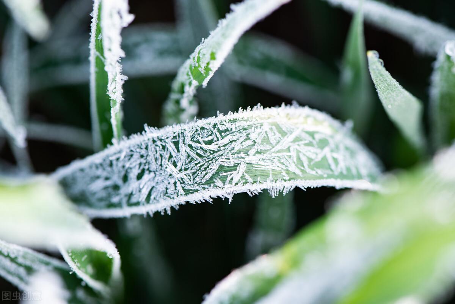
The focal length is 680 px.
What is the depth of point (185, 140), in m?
0.11
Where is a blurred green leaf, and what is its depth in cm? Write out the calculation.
Position in the image: (397, 103)
Edge pixels: (367, 52), (425, 149)
Size in the image = sqrt((425 - 367)**2 + (149 - 52)**2) = 113 px
Actual size ~ 2.0 cm
Distance = focal length * actual size / size in the image = 680 * 2.0 / 113 = 12.0 cm
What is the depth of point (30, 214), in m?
0.08
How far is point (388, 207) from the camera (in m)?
0.08
